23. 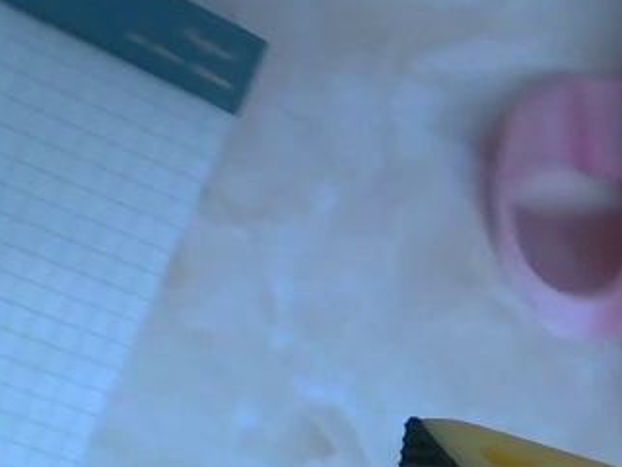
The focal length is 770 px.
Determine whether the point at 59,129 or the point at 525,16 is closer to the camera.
the point at 59,129
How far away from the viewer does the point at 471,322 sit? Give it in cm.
19.4 cm
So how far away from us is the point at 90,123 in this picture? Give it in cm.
15.0 cm
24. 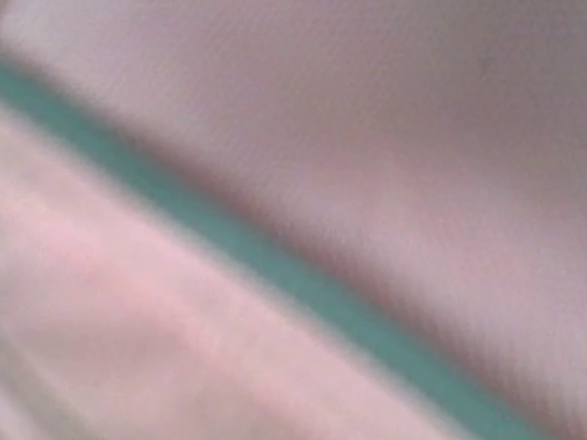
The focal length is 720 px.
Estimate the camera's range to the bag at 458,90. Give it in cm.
13.0 cm
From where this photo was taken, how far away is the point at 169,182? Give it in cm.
14.8 cm
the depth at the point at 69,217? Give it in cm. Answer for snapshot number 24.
15.5 cm
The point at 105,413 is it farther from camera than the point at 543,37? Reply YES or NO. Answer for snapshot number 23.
NO
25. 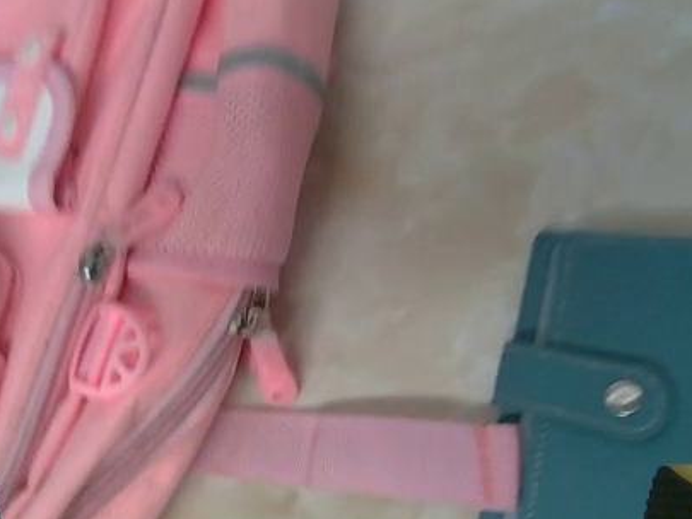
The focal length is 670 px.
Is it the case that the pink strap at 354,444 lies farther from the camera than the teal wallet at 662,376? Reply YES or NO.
YES
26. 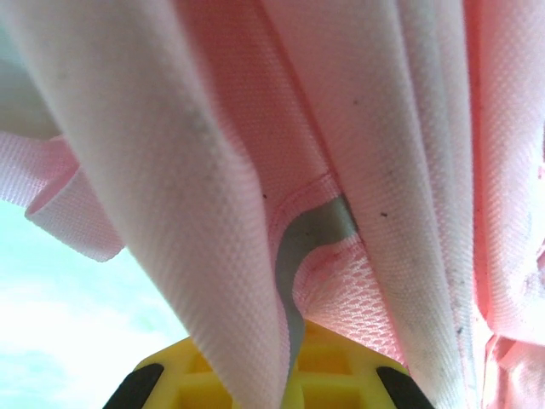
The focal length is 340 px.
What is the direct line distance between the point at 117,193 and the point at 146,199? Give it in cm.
0.6 cm
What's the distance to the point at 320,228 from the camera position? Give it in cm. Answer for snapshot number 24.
13.6 cm
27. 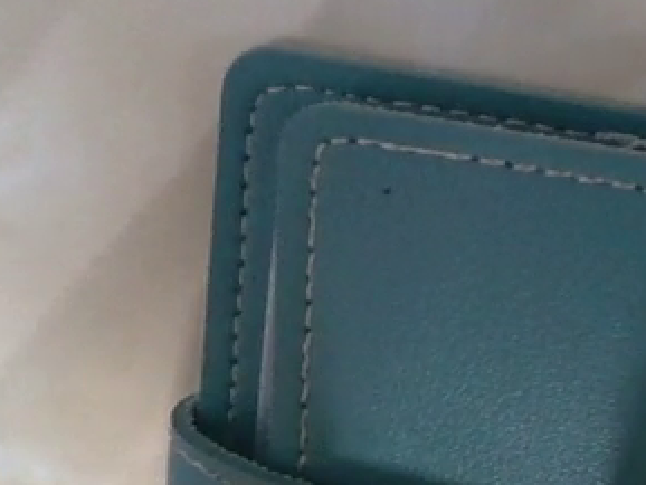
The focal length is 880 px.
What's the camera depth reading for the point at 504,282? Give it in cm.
8.1 cm
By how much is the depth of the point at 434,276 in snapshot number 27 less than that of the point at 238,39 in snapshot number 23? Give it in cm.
7.1 cm
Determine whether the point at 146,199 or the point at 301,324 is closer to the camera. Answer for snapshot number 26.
the point at 146,199
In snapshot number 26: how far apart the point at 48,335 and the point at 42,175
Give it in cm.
6.7 cm
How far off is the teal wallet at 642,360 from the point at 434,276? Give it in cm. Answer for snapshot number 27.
2.1 cm
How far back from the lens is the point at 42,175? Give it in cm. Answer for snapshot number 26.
11.4 cm
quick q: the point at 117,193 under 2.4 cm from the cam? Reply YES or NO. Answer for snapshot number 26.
NO
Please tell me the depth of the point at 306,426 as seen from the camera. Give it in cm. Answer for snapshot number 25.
24.3 cm
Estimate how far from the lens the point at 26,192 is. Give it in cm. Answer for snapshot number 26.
11.4 cm
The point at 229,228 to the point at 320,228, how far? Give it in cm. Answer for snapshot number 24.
2.0 cm
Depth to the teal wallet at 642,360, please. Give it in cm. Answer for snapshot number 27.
7.8 cm
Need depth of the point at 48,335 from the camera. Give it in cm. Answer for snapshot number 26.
13.4 cm
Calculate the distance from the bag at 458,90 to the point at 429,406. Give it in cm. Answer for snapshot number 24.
6.0 cm
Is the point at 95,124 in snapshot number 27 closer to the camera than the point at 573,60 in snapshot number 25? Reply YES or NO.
YES
